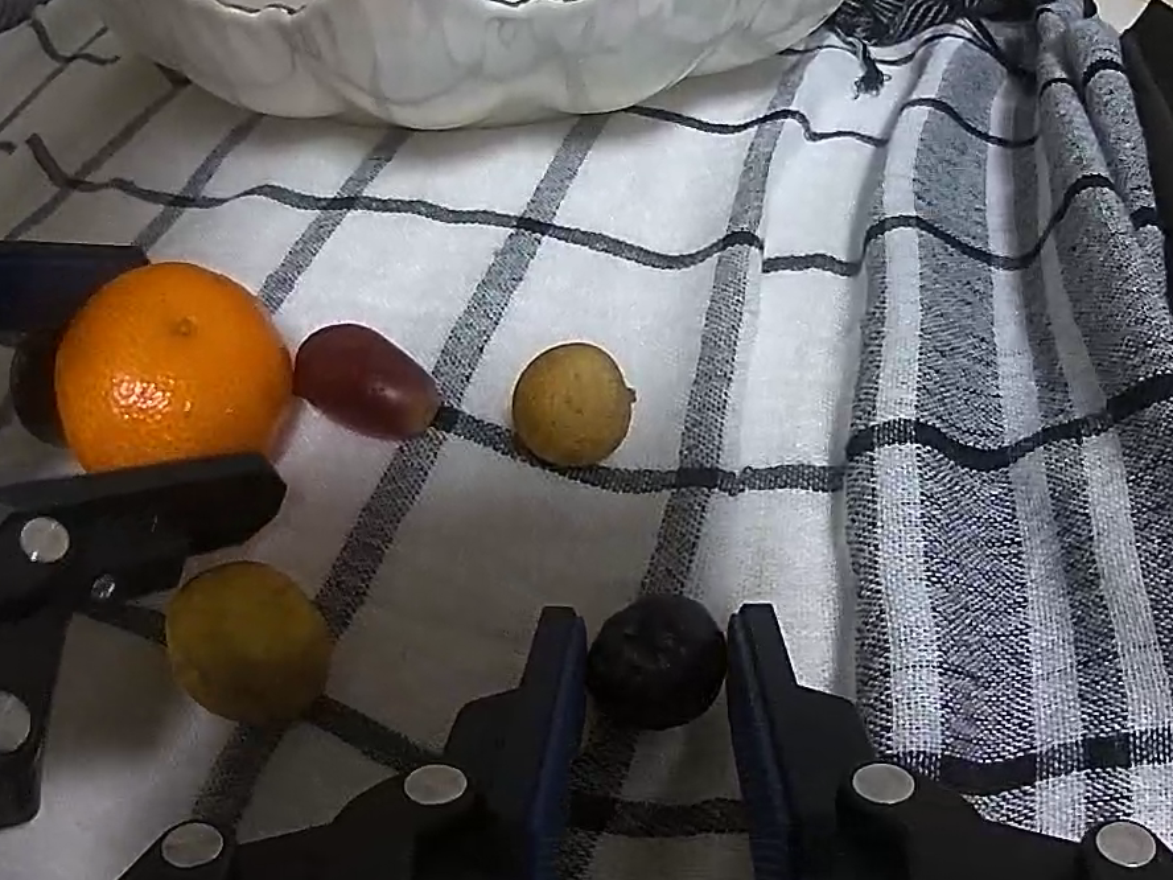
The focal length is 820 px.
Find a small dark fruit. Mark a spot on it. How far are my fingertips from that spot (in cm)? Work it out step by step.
Where the fingertips would meet: pixel (663, 633), depth ≈ 12.9 cm
Small dark fruit: pixel (657, 661), depth ≈ 11.6 cm
Forward = object depth − fingertip depth = 11.6 − 12.9 = -1.3 cm
Right of the fingertips ≈ -0.1 cm
Down from the fingertips ≈ 0.1 cm
Straight-line distance = √(forward² + right² + down²) = √((-1.3)² + (-0.1)² + 0.1²) = 1.3 cm
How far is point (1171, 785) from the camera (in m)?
0.100
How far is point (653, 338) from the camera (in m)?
0.175
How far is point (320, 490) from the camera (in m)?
0.146
